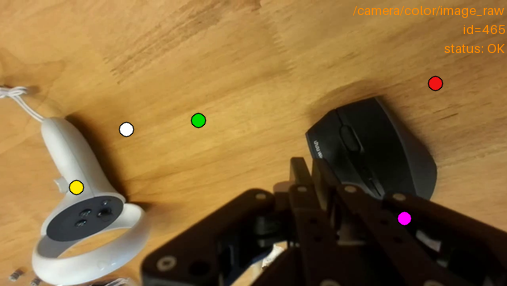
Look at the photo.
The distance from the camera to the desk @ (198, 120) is 23.6 cm.
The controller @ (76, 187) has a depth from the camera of 25.2 cm.
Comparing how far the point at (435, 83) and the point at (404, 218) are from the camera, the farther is the point at (435, 83).
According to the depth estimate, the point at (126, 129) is 25.6 cm from the camera.
